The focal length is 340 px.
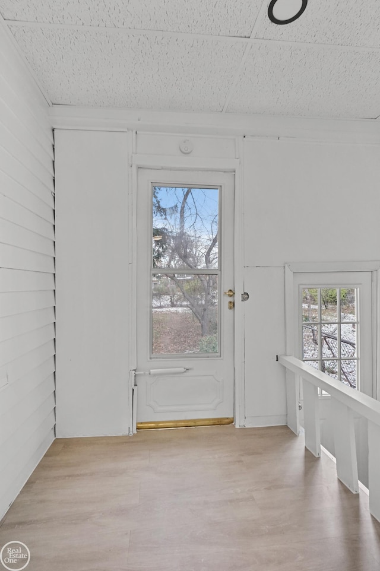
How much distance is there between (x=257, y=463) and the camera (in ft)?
6.74

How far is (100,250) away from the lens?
2.45 meters

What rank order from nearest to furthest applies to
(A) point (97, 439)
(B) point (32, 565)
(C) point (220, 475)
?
(B) point (32, 565)
(C) point (220, 475)
(A) point (97, 439)

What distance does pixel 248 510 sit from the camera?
1.64 m

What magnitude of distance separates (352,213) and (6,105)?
8.01ft

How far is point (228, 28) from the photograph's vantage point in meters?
1.65

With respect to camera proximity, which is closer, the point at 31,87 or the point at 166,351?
the point at 31,87

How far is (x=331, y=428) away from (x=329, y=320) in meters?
0.85

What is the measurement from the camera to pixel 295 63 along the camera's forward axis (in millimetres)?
1921

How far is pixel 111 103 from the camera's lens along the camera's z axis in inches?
92.0

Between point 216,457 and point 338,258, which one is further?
point 338,258

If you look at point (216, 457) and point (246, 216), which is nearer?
point (216, 457)

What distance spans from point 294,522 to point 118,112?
2.68 meters

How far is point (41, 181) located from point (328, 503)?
2460mm

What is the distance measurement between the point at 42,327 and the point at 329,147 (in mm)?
2511

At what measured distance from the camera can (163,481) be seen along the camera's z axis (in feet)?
6.20

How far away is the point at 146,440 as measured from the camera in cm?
237

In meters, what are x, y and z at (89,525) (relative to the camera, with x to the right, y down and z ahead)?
(-0.46, 1.10, 1.54)

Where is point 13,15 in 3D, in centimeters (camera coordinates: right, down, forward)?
(-82, -126, 156)

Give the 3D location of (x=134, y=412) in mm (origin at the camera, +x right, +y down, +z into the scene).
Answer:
(-409, 938, 2477)

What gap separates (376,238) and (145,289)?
188cm

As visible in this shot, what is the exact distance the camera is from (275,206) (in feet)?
8.55

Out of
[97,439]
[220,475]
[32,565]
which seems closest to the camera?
[32,565]
